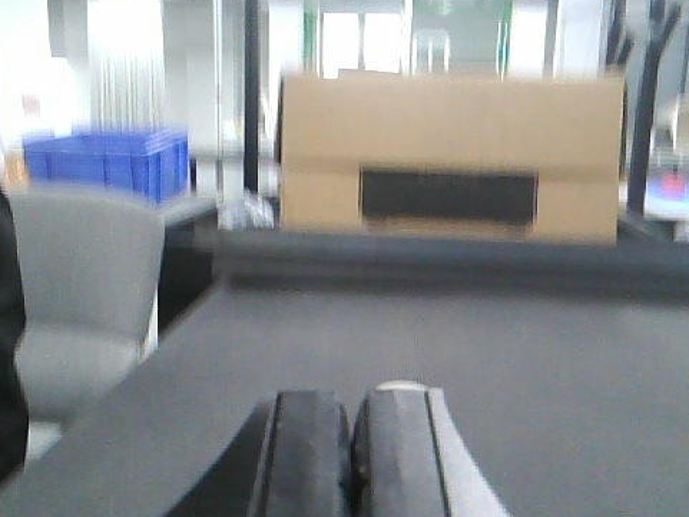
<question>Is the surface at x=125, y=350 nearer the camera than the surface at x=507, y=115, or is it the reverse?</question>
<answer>The surface at x=507, y=115.</answer>
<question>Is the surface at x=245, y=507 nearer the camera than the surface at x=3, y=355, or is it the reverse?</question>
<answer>The surface at x=245, y=507.</answer>
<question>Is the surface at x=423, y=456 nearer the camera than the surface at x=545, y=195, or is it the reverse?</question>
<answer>The surface at x=423, y=456.</answer>
